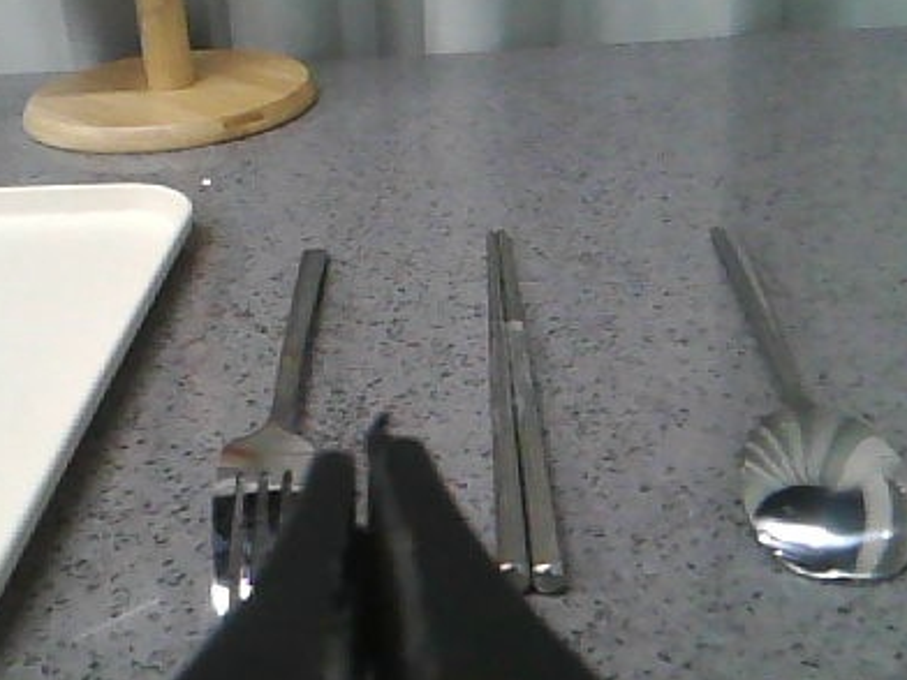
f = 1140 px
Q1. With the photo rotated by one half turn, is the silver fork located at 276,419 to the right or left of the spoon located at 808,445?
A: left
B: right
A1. B

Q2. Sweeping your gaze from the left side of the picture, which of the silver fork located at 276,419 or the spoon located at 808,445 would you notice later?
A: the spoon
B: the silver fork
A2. A

